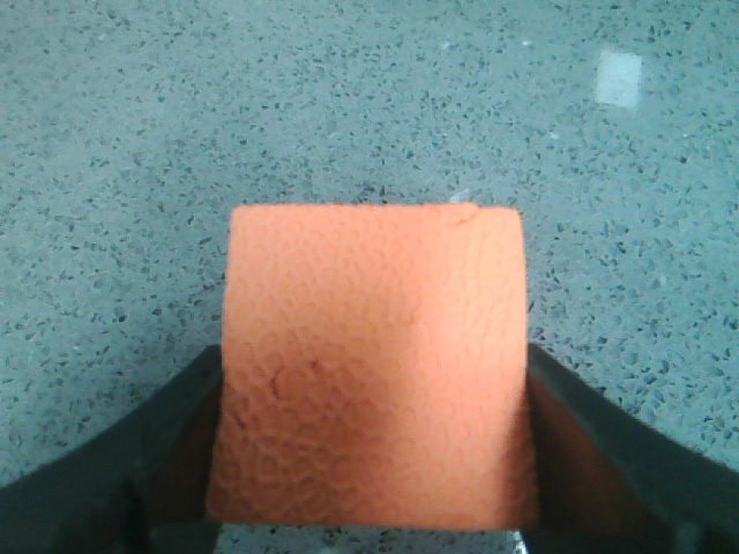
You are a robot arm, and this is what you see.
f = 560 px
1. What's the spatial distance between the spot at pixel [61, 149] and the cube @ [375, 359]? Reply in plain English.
I get 0.153 m.
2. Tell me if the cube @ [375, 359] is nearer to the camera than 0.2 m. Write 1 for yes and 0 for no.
1
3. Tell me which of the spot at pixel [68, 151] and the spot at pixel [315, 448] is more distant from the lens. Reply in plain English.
I'd go with the spot at pixel [68, 151].
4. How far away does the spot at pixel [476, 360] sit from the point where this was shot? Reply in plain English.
About 0.103 m from the camera.
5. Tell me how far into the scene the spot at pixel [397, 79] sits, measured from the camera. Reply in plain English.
That's 0.205 m.
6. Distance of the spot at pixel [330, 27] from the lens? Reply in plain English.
Estimated at 0.215 m.
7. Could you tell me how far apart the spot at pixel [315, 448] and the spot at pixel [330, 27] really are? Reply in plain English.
Straight line: 0.167 m.
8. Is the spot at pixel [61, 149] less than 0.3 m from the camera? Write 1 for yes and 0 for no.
1
